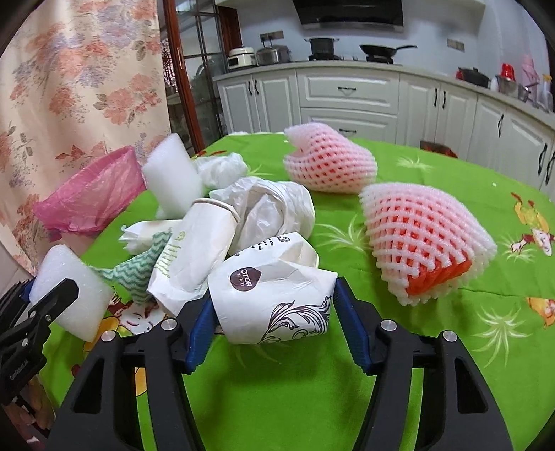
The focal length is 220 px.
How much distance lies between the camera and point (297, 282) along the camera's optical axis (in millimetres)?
108

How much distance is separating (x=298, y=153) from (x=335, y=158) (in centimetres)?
4.9

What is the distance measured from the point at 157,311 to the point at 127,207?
0.229m

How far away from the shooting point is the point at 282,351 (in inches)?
4.91

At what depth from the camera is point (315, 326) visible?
100mm

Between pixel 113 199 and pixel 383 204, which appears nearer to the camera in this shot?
pixel 383 204

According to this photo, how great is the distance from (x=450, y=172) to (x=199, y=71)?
220.3 cm

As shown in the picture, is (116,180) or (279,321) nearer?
(279,321)

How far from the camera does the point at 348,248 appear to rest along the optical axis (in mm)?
180

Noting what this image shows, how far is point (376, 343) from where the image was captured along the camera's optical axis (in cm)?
6.7

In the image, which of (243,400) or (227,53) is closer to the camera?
(243,400)

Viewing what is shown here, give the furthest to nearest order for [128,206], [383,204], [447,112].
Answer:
[447,112], [128,206], [383,204]

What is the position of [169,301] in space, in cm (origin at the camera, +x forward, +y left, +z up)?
(11.4, 6.5, -4.5)

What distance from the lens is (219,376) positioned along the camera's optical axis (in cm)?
11.5

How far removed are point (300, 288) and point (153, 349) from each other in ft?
0.242

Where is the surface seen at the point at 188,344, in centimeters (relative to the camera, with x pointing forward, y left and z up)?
(6.7, 3.3, -4.4)

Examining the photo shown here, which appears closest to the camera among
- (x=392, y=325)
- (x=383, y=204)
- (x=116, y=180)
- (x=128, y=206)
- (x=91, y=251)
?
(x=392, y=325)

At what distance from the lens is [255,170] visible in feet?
1.038

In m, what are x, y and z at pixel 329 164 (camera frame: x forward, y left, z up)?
(0.207, -0.051, 0.061)

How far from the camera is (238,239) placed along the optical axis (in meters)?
0.155

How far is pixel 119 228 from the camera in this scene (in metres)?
0.261

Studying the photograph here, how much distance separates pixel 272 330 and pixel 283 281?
0.98 inches

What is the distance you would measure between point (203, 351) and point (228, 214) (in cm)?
10.0
